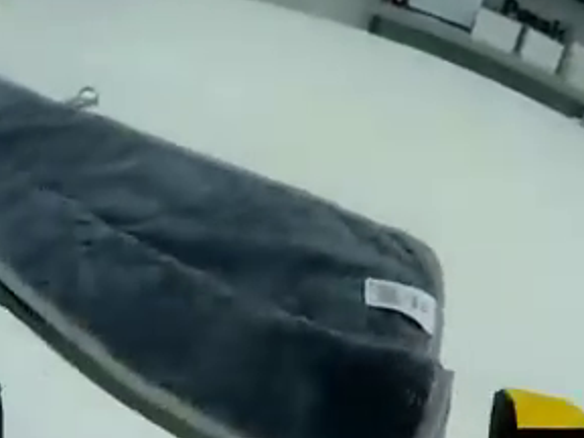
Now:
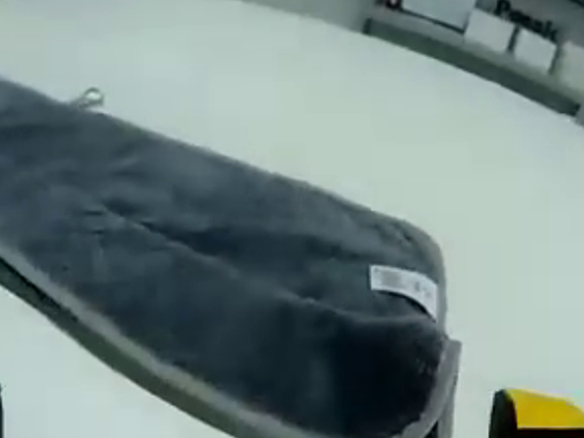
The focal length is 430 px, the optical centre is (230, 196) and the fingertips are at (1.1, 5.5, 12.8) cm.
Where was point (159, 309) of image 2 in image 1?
[146, 327]
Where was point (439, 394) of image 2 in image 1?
[429, 426]
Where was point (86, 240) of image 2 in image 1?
[73, 252]
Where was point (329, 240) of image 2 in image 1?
[325, 252]
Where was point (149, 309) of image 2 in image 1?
[135, 327]
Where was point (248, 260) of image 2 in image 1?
[240, 275]
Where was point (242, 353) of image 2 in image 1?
[230, 376]
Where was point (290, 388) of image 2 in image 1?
[279, 412]
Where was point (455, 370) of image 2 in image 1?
[447, 398]
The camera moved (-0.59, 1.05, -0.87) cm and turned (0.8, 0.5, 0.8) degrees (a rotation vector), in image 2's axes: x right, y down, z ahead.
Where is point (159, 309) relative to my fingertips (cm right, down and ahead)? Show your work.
In image 1: (146, 327)
Lens distortion: too large to triangulate
Estimated depth: about 20.3 cm
Right of the camera: about -3.5 cm
Down from the camera: about 5.5 cm
From the fingertips = (right, down, depth) - fingertips = (-3.5, 5.5, 20.3) - (1.1, 5.5, 12.8) = (-4.6, 0.0, 7.5) cm
Between the fingers? no
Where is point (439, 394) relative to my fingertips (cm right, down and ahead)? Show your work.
In image 1: (429, 426)
Lens distortion: too large to triangulate
Estimated depth: about 12.9 cm
Right of the camera: about 7.5 cm
Down from the camera: about 7.1 cm
From the fingertips = (right, down, depth) - fingertips = (7.5, 7.1, 12.9) - (1.1, 5.5, 12.8) = (6.4, 1.6, 0.1) cm
Between the fingers? no
